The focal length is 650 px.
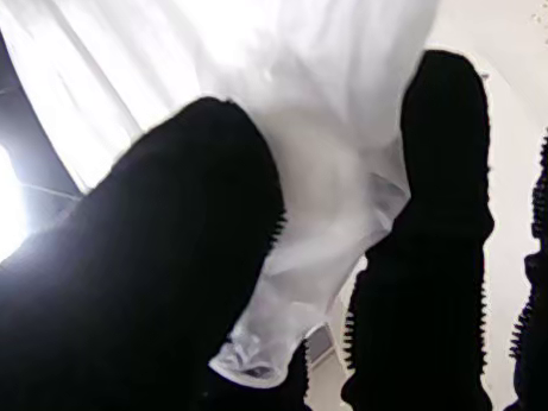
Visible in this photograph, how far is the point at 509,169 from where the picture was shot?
0.747 meters

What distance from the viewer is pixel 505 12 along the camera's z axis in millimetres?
826

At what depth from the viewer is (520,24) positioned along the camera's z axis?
0.801 meters

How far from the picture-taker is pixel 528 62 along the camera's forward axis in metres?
0.770

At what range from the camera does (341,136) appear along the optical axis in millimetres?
108

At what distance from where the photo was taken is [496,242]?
0.740 m

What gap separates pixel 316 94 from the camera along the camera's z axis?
10.9 centimetres

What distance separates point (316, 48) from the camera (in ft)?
0.359
